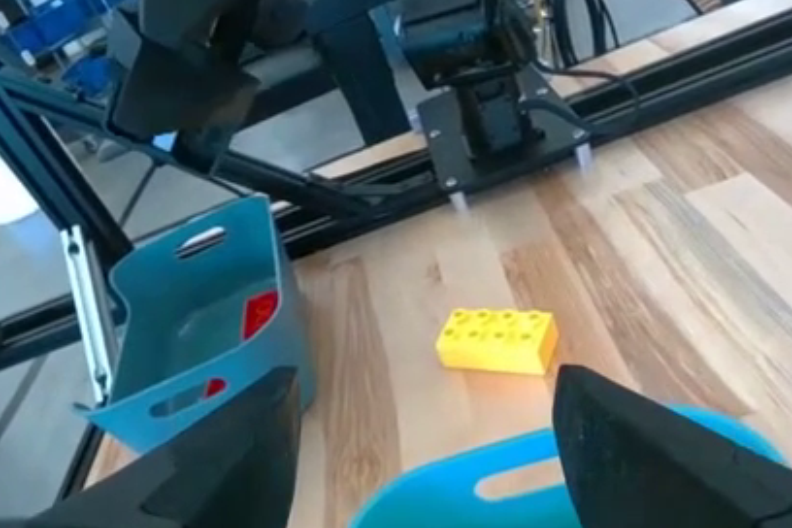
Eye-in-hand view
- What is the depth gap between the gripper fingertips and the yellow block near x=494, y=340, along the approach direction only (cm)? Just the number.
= 23.2
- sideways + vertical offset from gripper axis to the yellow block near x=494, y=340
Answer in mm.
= 59 to the right and 98 down
